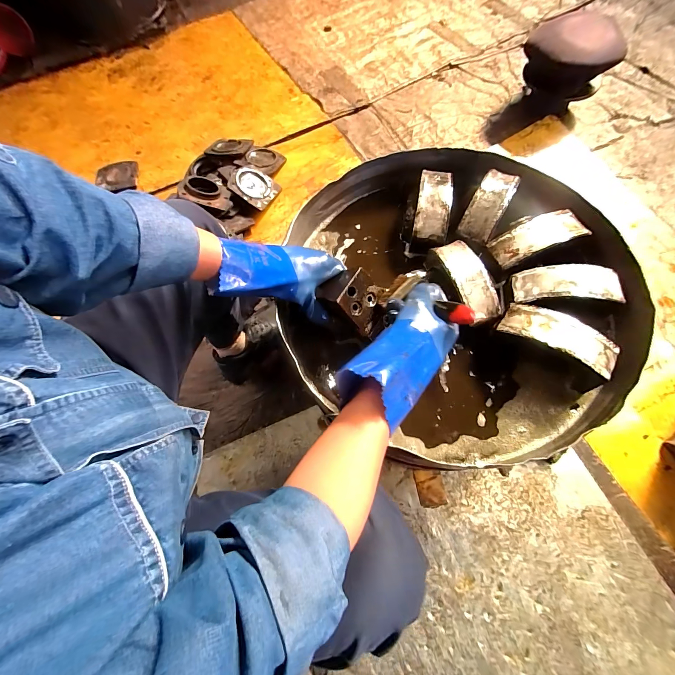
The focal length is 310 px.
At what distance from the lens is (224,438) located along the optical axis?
32.61 inches

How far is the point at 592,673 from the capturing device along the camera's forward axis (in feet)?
2.047

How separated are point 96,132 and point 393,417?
6.529ft

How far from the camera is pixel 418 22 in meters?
1.793

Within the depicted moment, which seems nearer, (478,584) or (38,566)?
(38,566)

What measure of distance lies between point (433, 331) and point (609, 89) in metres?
1.811

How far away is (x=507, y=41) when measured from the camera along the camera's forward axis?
162.2cm

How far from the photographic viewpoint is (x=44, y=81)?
1.866 m

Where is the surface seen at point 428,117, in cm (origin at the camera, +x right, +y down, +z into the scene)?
(39.2, -94.6, 135.1)

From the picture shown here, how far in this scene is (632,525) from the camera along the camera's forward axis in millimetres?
703

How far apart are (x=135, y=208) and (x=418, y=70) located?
177.5cm

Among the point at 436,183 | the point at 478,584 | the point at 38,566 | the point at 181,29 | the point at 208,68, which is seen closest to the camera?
the point at 38,566

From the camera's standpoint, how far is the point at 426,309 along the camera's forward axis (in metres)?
0.385

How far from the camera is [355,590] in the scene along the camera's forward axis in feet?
0.906

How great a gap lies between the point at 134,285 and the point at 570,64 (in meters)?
1.635

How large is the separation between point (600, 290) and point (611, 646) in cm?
72.0

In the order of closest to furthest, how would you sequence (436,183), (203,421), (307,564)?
(307,564) → (203,421) → (436,183)

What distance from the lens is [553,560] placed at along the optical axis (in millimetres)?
689

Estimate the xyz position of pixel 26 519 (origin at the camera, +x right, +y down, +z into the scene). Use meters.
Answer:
(-0.150, 0.088, 0.152)

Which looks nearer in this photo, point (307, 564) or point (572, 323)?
point (307, 564)

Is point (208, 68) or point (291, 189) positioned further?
point (208, 68)

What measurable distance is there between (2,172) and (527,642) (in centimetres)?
106.3

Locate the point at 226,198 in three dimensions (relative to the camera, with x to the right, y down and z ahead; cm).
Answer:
(-38.0, -47.6, 107.9)
